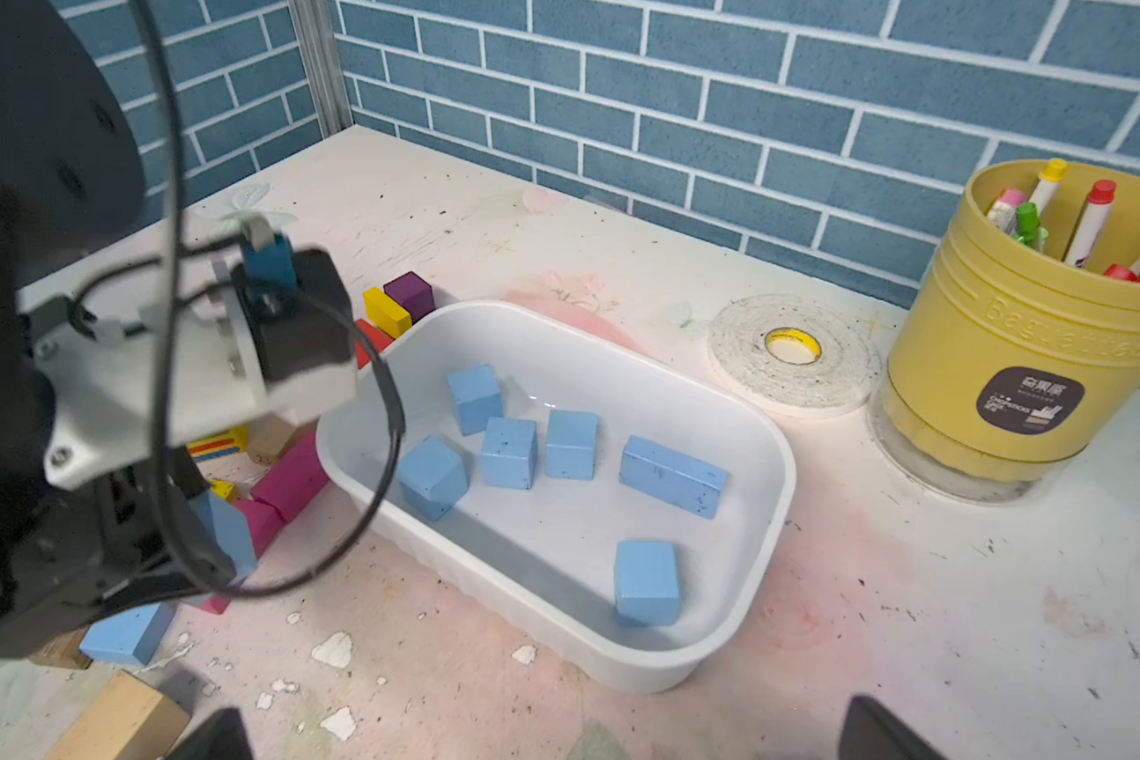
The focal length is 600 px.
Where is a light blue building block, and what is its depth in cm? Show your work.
Position in the image: (659, 471)
Edge pixels: (622, 457), (719, 496)
Apparent size = sqrt((719 - 622)^2 + (496 - 457)^2) = 105 px
True size: about 6.0 cm
Distance from the camera = focal length * true size / apparent size = 600 * 6.0 / 105 = 34.3 cm
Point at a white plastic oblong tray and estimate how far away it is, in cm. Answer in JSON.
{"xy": [524, 549], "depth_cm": 35.5}
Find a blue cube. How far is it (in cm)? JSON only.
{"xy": [647, 578], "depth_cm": 30.7}
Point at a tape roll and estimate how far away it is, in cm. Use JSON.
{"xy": [771, 328], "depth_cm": 48.3}
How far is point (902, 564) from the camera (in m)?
0.345
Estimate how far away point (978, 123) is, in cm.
42.6
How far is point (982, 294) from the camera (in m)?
0.300
